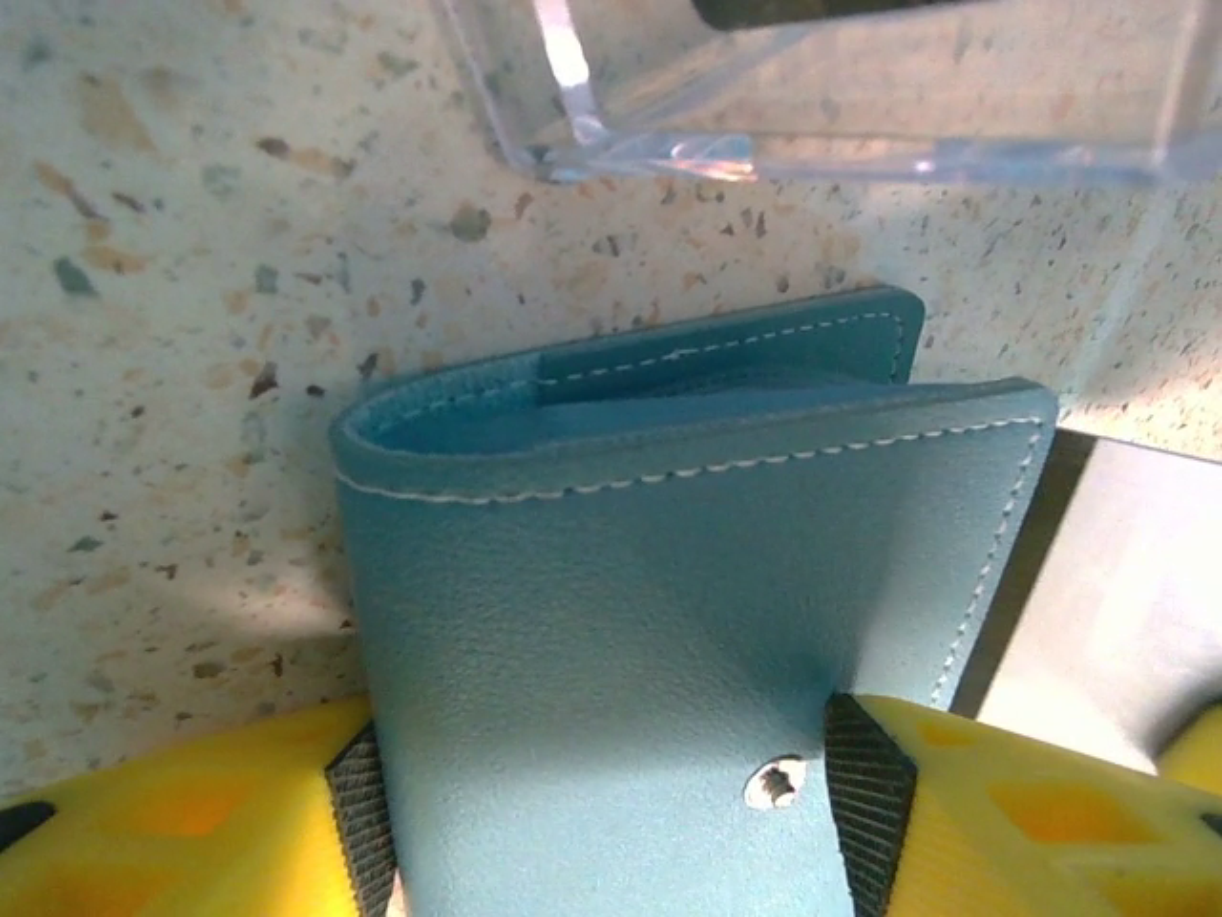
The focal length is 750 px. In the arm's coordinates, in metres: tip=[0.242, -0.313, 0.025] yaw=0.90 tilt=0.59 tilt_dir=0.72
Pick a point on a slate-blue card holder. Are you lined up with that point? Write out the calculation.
Slate-blue card holder: at (671, 593)
Spot straight below the gripper: (621, 730)
Offset right in the picture ≈ 0.000 m
Offset up in the picture ≈ 0.029 m
Picture right, in the arm's axes = (cos(yaw), sin(yaw)) = (cos(0.90), sin(0.90)) = (0.622, 0.783)
Picture up, in the arm's axes = (-sin(yaw), cos(yaw)) = (-0.783, 0.622)
Move = offset right × picture right + offset up × picture up = 0.000 × (0.622, 0.783) + 0.029 × (-0.783, 0.622) = (-0.023, 0.018) m
Target = tip + move = (0.242, -0.313) + (-0.023, 0.018) = (0.219, -0.295) m
Distance to move = √((-0.023)² + 0.018²) = 0.029 m
Lined up (within 0.02 m)? 0.029 ≥ 0.02, so no
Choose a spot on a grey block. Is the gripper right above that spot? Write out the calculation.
Grey block: at (1127, 593)
Spot straight below the gripper: (621, 730)
Offset right in the picture ≈ 0.051 m
Offset up in the picture ≈ 0.019 m
Picture right, in the arm's axes = (cos(yaw), sin(yaw)) = (cos(0.90), sin(0.90)) = (0.622, 0.783)
Picture up, in the arm's axes = (-sin(yaw), cos(yaw)) = (-0.783, 0.622)
Move = offset right × picture right + offset up × picture up = 0.051 × (0.622, 0.783) + 0.019 × (-0.783, 0.622) = (0.017, 0.052) m
Target = tip + move = (0.242, -0.313) + (0.017, 0.052) = (0.259, -0.261) m
Distance to move = √(0.017² + 0.052²) = 0.055 m
Lined up (within 0.02 m)? 0.055 ≥ 0.02, so no
